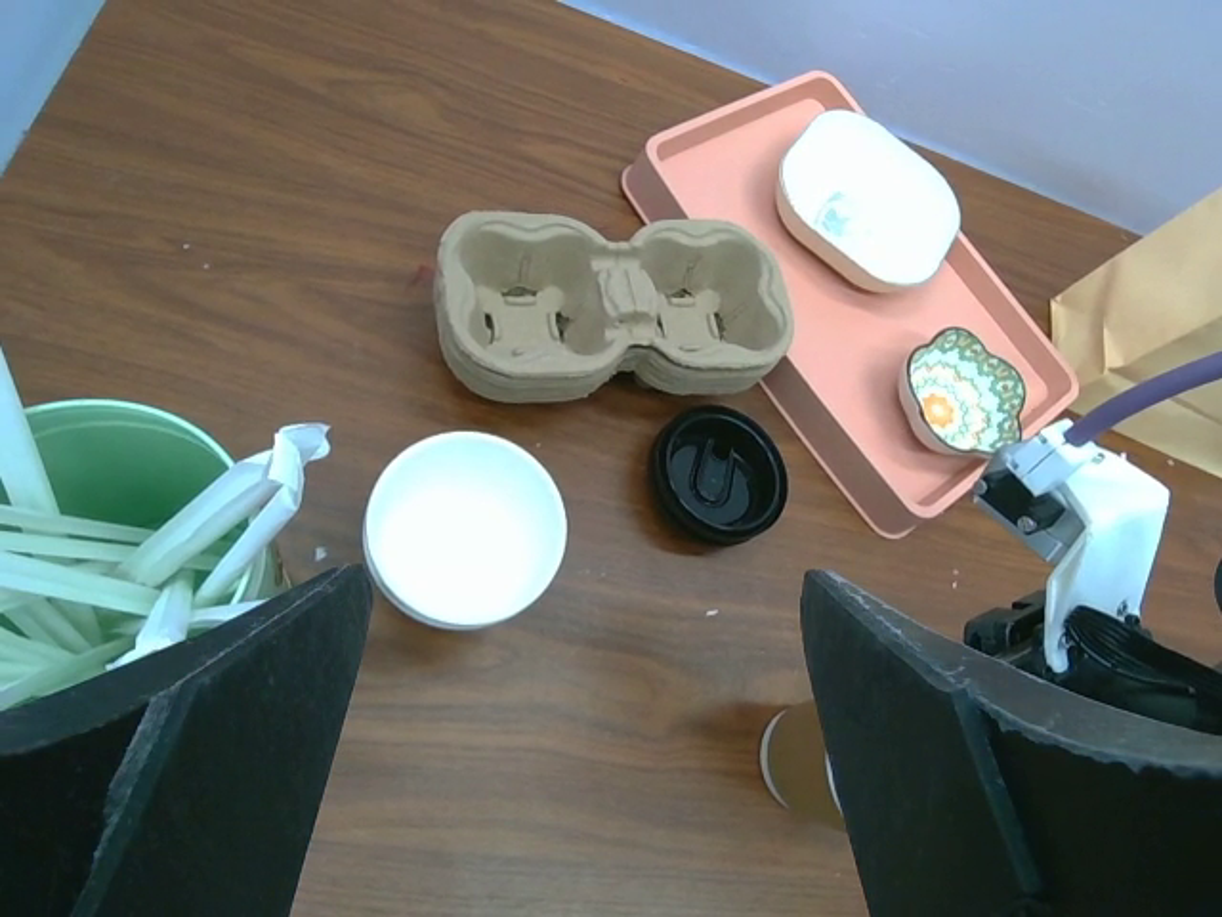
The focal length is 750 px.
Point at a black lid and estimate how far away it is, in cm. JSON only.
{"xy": [718, 476], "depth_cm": 47.9}
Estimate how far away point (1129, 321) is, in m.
0.578
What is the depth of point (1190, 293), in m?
0.533
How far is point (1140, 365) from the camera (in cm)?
56.4
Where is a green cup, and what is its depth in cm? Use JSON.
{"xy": [125, 463], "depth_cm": 27.4}
